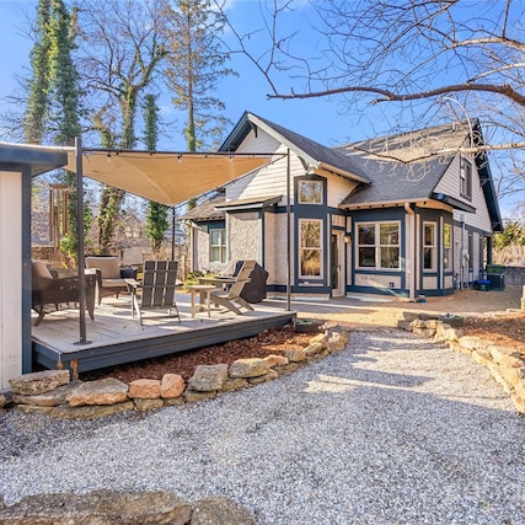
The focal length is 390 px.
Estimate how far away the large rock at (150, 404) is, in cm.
374.6
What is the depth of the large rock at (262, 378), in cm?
444.5
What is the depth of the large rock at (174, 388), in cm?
386.5
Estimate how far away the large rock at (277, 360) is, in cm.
465.6
